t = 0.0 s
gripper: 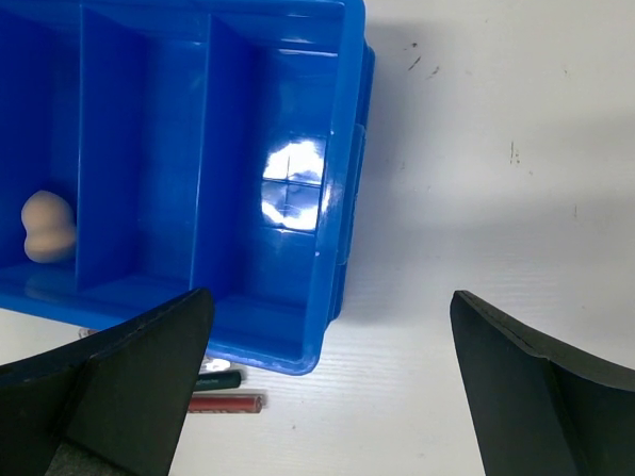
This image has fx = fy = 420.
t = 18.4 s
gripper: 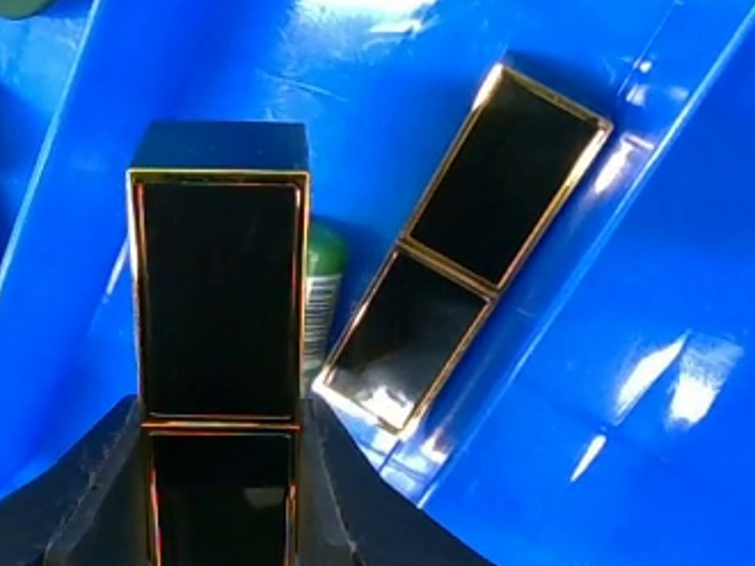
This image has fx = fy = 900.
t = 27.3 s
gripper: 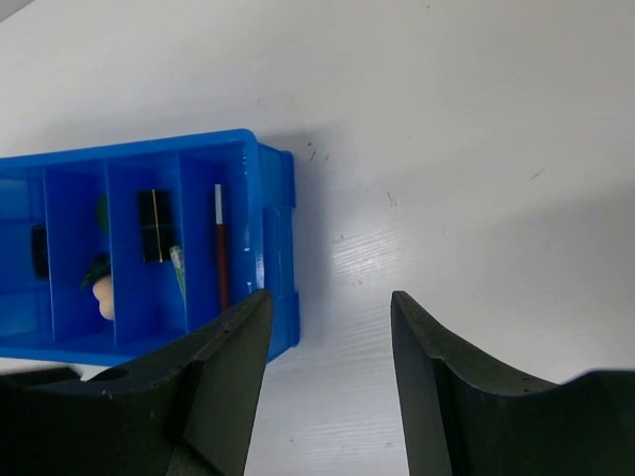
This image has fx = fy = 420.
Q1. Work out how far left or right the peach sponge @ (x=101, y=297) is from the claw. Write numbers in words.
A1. left by twenty-five centimetres

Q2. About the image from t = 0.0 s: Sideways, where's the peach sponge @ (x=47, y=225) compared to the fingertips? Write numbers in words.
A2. left by twenty-one centimetres

